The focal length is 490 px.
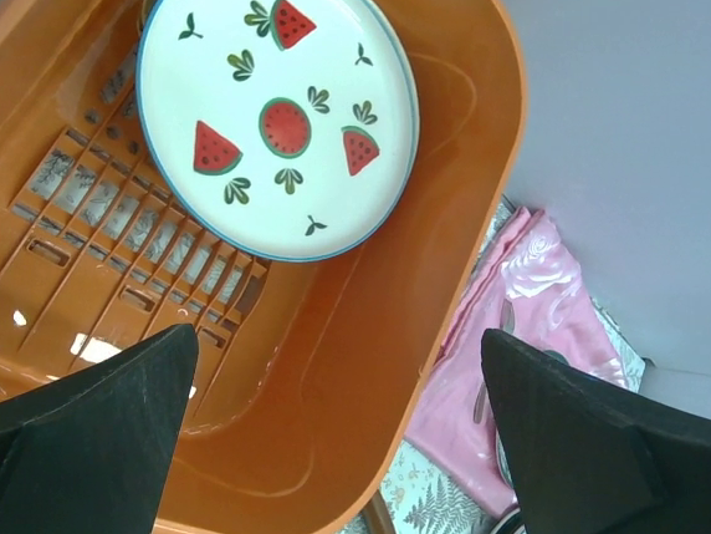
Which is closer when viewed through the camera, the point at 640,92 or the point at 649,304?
the point at 640,92

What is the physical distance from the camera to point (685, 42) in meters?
0.381

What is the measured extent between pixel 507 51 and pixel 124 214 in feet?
0.972

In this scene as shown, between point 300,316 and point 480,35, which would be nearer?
point 480,35

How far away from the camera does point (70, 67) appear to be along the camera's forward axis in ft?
0.998

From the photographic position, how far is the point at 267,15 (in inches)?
12.93

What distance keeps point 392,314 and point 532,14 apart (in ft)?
0.914

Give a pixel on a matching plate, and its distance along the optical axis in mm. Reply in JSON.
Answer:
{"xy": [279, 115], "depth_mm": 337}

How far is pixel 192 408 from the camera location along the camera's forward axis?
1.175 ft

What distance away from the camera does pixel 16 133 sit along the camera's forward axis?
286 millimetres

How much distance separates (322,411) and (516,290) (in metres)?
0.398

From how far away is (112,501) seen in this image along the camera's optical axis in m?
0.095

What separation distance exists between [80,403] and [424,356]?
25.0 cm

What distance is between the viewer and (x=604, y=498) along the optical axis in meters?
0.080

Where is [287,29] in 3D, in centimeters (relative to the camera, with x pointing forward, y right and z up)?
(33.8, -4.7, 16.4)

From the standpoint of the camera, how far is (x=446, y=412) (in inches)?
22.58

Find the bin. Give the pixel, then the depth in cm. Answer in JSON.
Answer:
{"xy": [453, 289], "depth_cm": 32.9}

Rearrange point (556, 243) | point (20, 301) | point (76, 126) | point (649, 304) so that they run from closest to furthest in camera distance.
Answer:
point (20, 301)
point (76, 126)
point (556, 243)
point (649, 304)

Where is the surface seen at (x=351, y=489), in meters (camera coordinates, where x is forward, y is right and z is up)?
(0.285, -0.003, -0.132)
